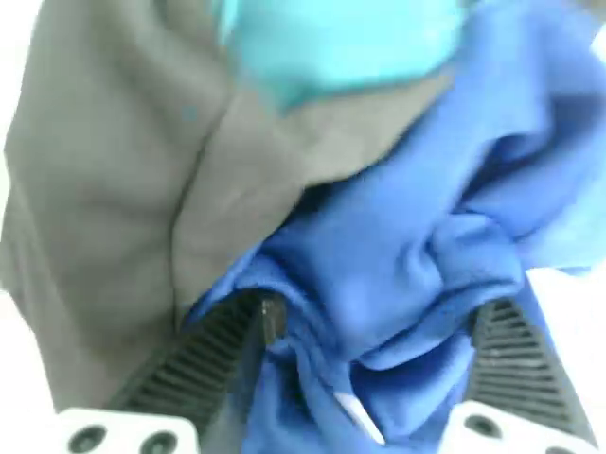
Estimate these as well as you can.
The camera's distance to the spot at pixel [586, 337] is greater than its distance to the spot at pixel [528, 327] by 6.9 cm.
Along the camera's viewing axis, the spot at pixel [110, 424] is 7.3 cm out.
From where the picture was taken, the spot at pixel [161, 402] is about 8.4 cm away.
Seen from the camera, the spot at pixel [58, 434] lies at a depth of 7.1 cm.
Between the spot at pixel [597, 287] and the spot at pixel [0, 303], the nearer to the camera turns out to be the spot at pixel [597, 287].
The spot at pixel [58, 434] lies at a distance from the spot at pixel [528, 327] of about 10.0 cm.
